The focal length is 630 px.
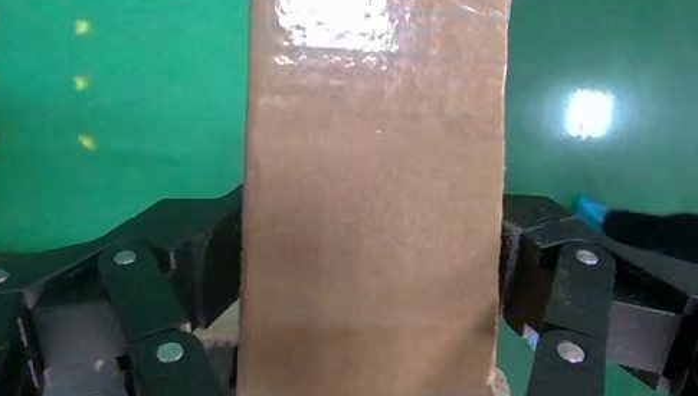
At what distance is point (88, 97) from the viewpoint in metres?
0.52

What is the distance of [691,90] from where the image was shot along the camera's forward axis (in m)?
0.74

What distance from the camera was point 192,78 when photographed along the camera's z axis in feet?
1.80

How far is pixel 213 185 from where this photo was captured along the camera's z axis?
560 mm

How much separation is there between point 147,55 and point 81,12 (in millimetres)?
64

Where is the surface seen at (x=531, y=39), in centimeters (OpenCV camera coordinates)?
(19.3, -16.8, 66.2)

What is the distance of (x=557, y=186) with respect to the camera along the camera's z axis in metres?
0.69

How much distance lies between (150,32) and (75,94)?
83mm

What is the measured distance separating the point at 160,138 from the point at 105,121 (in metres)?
0.05

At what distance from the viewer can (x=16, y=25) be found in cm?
49.6

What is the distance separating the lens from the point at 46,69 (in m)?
0.51

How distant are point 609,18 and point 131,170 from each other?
534 mm

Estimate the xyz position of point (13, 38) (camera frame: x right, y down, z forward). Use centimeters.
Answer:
(-27.7, -13.2, 49.6)

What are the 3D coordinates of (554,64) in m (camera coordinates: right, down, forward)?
(0.220, -0.144, 0.674)

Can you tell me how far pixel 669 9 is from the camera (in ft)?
2.37

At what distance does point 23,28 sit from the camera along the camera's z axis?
1.634 feet

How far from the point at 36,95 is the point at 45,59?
0.102 ft

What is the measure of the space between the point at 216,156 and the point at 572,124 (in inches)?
15.17
